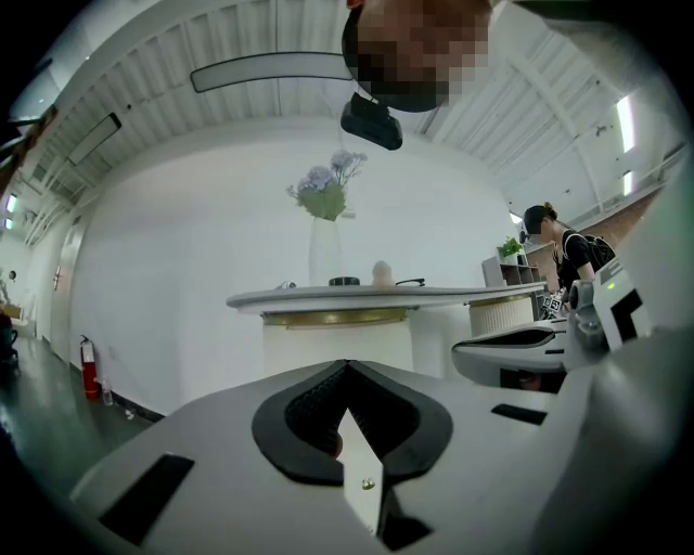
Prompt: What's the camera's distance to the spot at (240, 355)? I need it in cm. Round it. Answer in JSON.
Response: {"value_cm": 67}

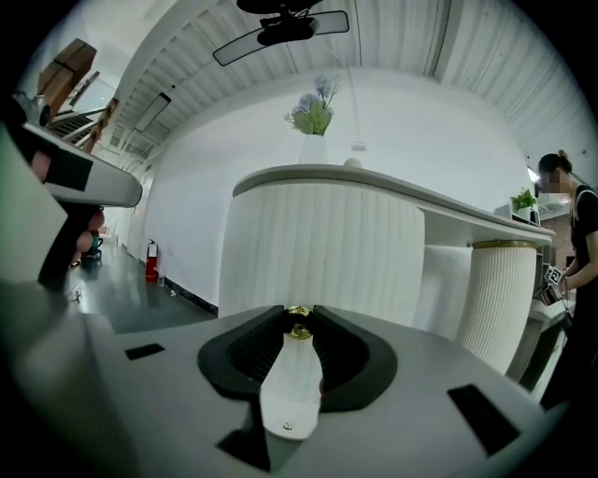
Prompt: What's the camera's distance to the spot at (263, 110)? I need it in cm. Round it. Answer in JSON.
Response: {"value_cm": 107}

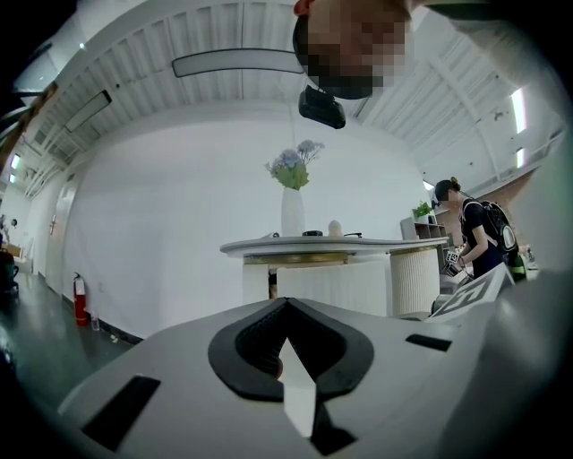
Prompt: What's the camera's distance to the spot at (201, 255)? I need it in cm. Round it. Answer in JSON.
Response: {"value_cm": 77}

